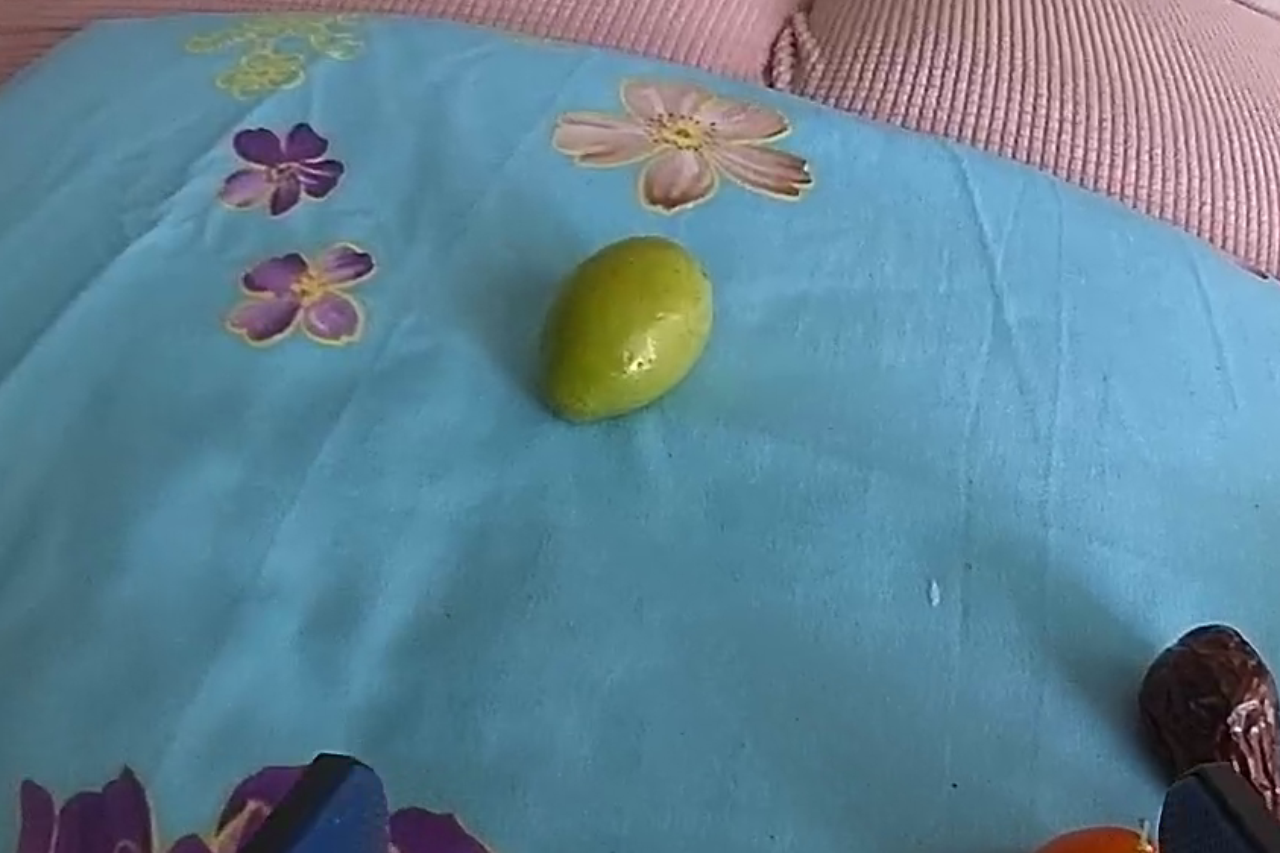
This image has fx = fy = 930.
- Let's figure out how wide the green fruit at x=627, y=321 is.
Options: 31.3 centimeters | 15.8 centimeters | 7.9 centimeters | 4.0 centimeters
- 4.0 centimeters
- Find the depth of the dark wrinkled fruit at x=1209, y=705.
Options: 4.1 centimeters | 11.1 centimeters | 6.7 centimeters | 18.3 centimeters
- 18.3 centimeters
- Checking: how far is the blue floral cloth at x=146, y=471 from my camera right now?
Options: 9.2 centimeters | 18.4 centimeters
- 18.4 centimeters
